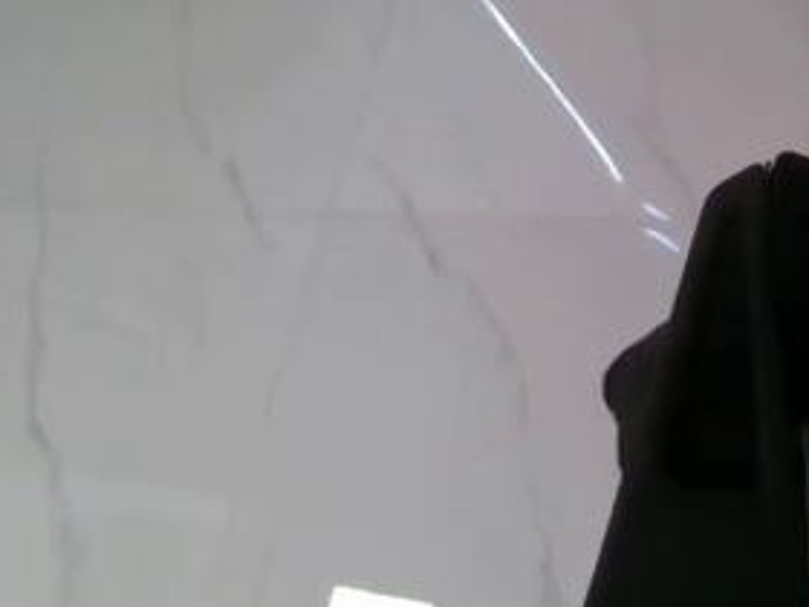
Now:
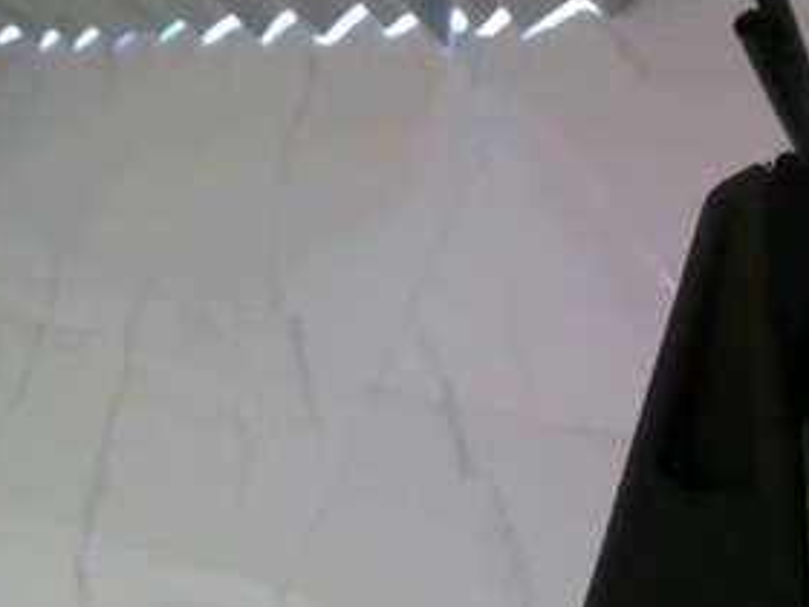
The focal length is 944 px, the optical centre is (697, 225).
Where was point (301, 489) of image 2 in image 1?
[266, 317]
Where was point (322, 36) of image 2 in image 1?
out of view
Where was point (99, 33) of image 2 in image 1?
out of view
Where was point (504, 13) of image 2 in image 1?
out of view
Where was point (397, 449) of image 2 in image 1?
[363, 265]
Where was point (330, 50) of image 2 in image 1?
out of view
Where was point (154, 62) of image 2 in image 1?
out of view
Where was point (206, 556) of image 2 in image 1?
[173, 394]
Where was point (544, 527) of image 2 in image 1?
[529, 313]
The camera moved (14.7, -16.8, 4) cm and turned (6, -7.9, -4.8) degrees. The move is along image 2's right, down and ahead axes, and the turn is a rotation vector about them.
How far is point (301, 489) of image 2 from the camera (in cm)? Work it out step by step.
Same point in image 1: (266, 317)
Lens distortion: small
With the camera's turn undone = (266, 317) rotated by (-6, 7.9, 4.8) degrees = (400, 381)
Parallax in y = 381 − 489 = -108 px
Pixels from centre = 381 − 225 = 156 px
Depth = (focal length × move down − pixels from centre × move ahead) / parallax = (944 × (-16.8) − 156 × 4) / (-108) = (-15859.2 − 624) / (-108) = -16483.2 / (-108) = 152.6 cm
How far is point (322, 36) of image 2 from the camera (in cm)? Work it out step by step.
Same point in image 1: out of view, so can't triangulate
Depth ≈ 210.7 cm
